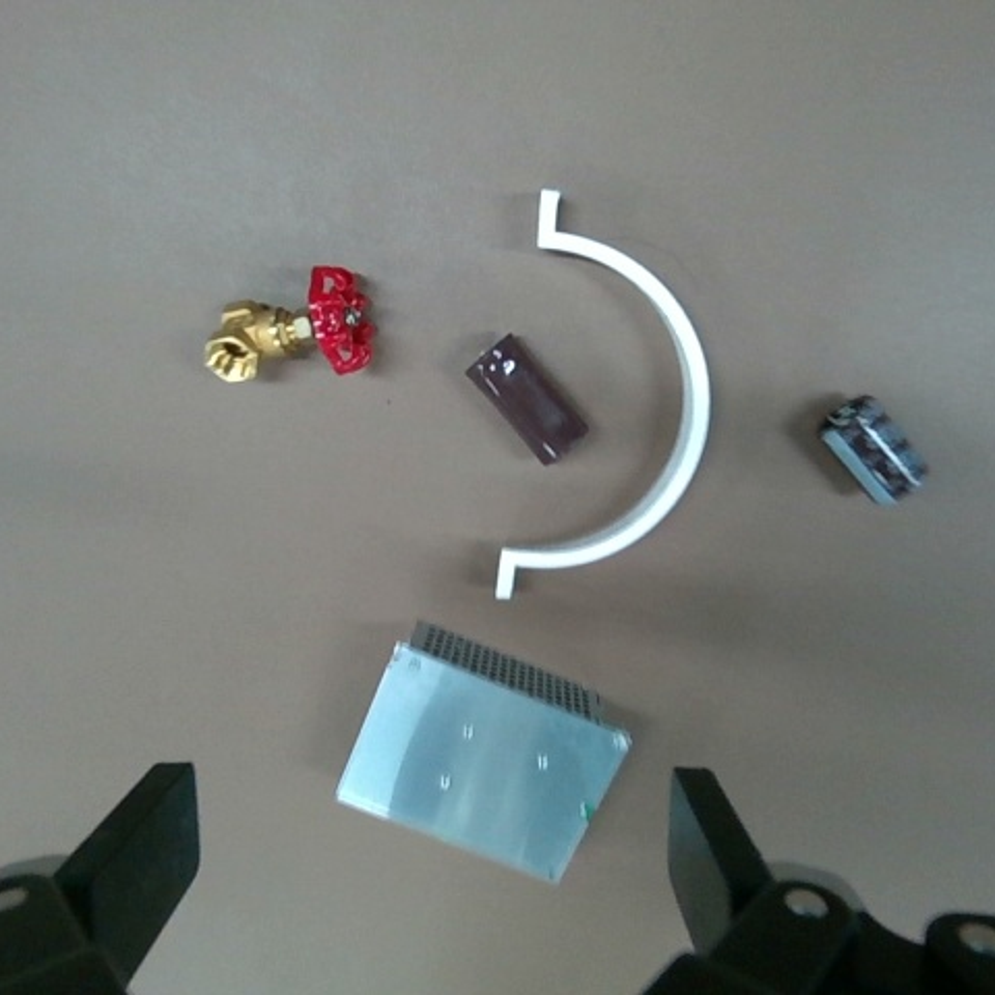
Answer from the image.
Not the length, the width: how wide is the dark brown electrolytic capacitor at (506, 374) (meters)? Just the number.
0.028
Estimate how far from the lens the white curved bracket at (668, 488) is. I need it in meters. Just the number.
0.394
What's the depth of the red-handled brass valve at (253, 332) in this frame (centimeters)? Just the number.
37.8
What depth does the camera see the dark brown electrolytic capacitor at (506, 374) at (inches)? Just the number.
15.2
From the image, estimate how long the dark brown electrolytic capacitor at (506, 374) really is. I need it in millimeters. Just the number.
60
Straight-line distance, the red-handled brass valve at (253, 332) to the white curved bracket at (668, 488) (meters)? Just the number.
0.212
